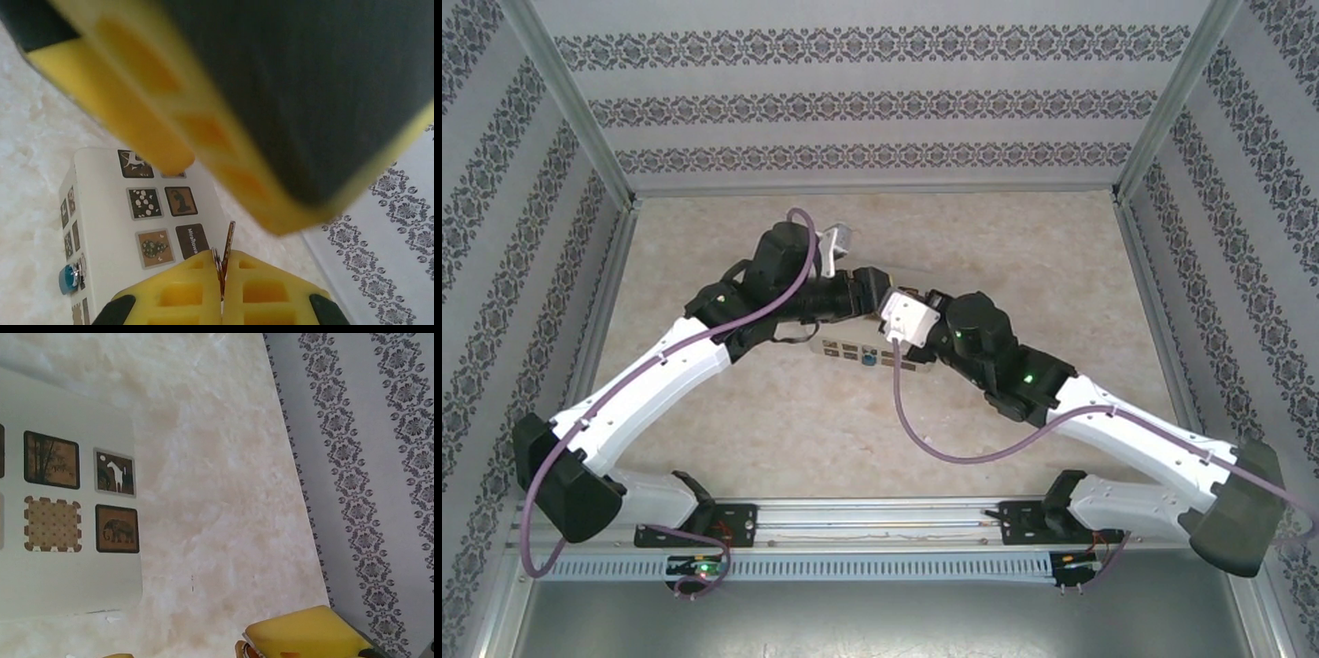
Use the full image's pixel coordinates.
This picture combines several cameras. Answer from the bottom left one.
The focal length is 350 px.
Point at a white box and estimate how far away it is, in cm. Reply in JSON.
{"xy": [56, 583], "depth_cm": 24.7}
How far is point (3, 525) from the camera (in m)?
0.23
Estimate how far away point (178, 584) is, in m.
0.43
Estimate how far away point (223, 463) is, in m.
0.53
